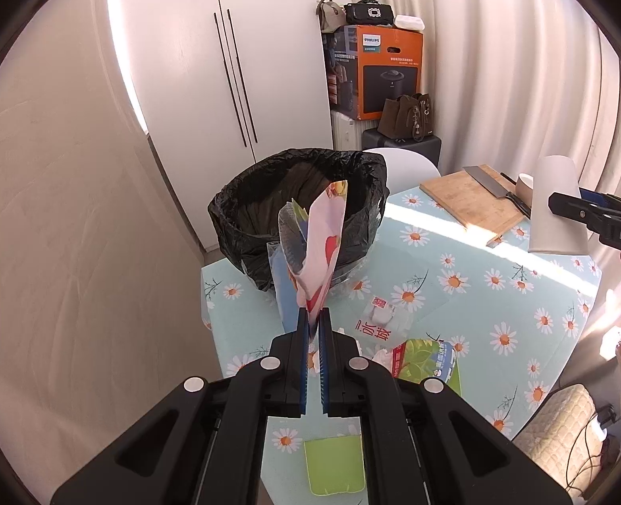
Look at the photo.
Query: What's the depth to point (385, 320)? Roughly is fine.
Result: Roughly 32 centimeters.
Query: Does point (512, 267) or point (491, 210) sit farther from the camera?
Result: Point (491, 210).
Query: Measure how far point (385, 320) and point (294, 50) are from each other. Roughly is fine.
Result: Roughly 131 centimeters.
Query: At what distance from the camera does point (172, 376) appear? Roughly is fine.
Result: Roughly 50 centimeters.
Query: What's the 3D distance point (512, 267) to point (210, 137)? Roughly is fine.
Result: Roughly 135 centimeters.
